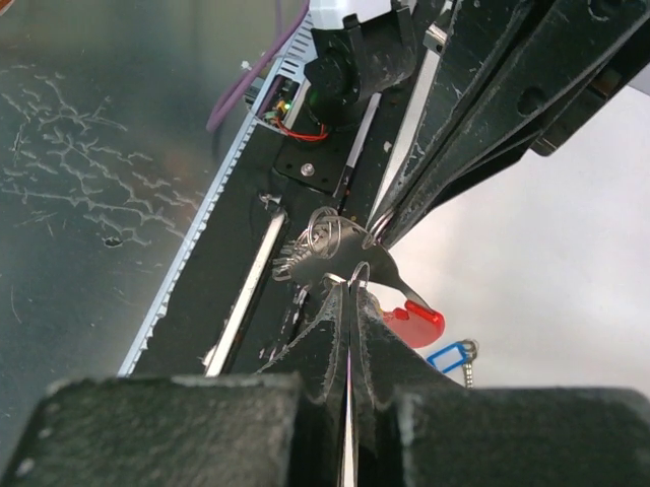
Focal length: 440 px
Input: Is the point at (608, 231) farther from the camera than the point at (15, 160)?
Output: Yes.
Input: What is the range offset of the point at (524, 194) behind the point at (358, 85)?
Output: Something like 139 mm.
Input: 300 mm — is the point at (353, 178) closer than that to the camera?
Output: No.
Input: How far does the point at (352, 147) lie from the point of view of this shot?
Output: 496 mm or so.
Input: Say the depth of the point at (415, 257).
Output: Somewhere near 469 mm.
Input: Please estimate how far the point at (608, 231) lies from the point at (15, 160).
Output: approx 654 mm
